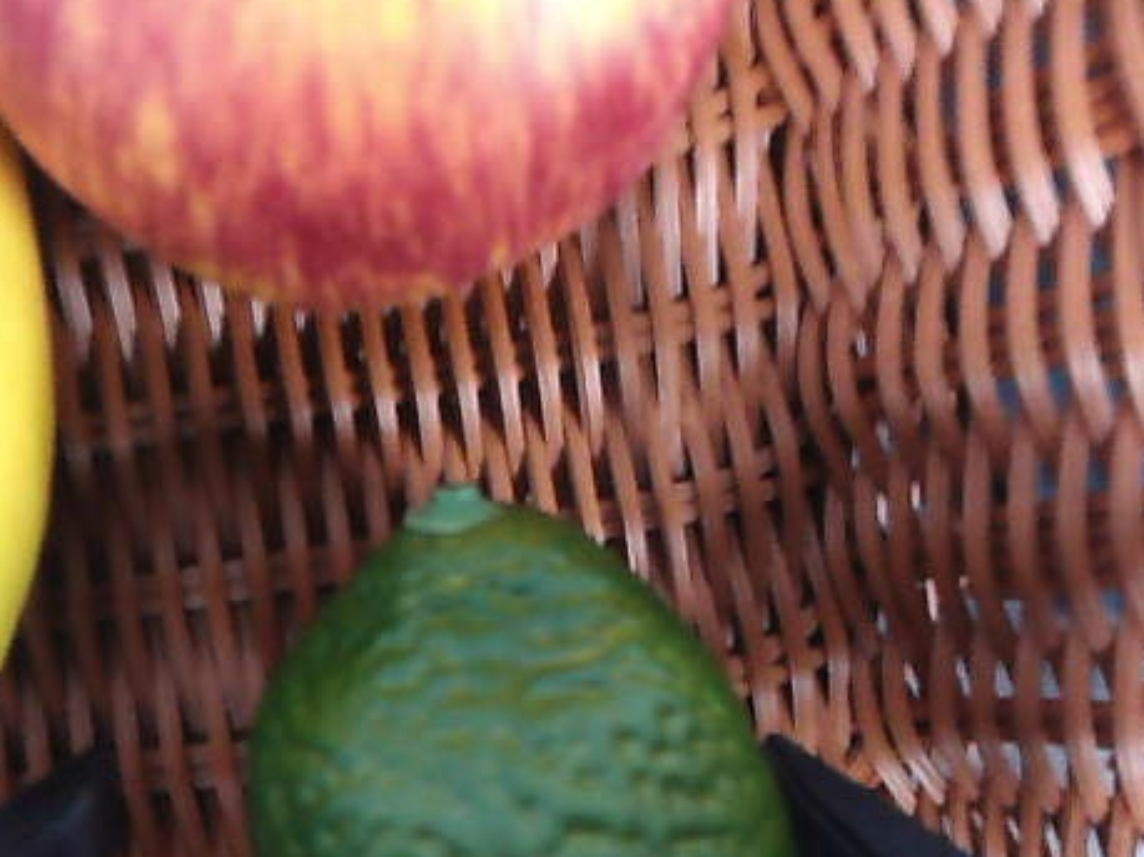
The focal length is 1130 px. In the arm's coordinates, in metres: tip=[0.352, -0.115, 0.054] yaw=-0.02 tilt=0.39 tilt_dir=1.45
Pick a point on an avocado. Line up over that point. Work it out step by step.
Avocado: at (522, 828)
Spot straight below the gripper: (449, 774)
Error right in the picture: about 0.004 m
Error up in the picture: about 0.002 m
Picture right, in the arm's axes = (cos(yaw), sin(yaw)) = (cos(-0.02), sin(-0.02)) = (1.000, -0.020)
Picture up, in the arm's axes = (-sin(yaw), cos(yaw)) = (0.020, 1.000)
Move = error right * picture right + error up * picture up = 0.004 * (1.000, -0.020) + 0.002 * (0.020, 1.000) = (0.004, 0.002) m
New position = tip + move = (0.352, -0.115) + (0.004, 0.002) = (0.356, -0.113) m
Length of the move = sqrt(0.004^2 + 0.002^2) = 0.004 m
Already lined up (within 0.02 m)? 0.004 < 0.02, so yes
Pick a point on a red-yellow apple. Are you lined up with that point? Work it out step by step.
Red-yellow apple: at (350, 78)
Spot straight below the gripper: (449, 774)
Error right in the picture: about -0.009 m
Error up in the picture: about 0.059 m
Picture right, in the arm's axes = (cos(yaw), sin(yaw)) = (cos(-0.02), sin(-0.02)) = (1.000, -0.020)
Picture up, in the arm's axes = (-sin(yaw), cos(yaw)) = (0.020, 1.000)
Move = error right * picture right + error up * picture up = -0.009 * (1.000, -0.020) + 0.059 * (0.020, 1.000) = (-0.008, 0.059) m
New position = tip + move = (0.352, -0.115) + (-0.008, 0.059) = (0.344, -0.056) m
Length of the move = sqrt((-0.008)^2 + 0.059^2) = 0.060 m
Lined up (within 0.02 m)? 0.060 >= 0.02, so no
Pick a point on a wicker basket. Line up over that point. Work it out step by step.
Wicker basket: at (1020, 402)
Spot straight below the gripper: (449, 774)
Error right in the picture: about 0.059 m
Error up in the picture: about 0.039 m
Picture right, in the arm's axes = (cos(yaw), sin(yaw)) = (cos(-0.02), sin(-0.02)) = (1.000, -0.020)
Picture up, in the arm's axes = (-sin(yaw), cos(yaw)) = (0.020, 1.000)
Move = error right * picture right + error up * picture up = 0.059 * (1.000, -0.020) + 0.039 * (0.020, 1.000) = (0.060, 0.038) m
New position = tip + move = (0.352, -0.115) + (0.060, 0.038) = (0.412, -0.077) m
Length of the move = sqrt(0.060^2 + 0.038^2) = 0.071 m
Already lined up (within 0.02 m)? 0.071 >= 0.02, so no
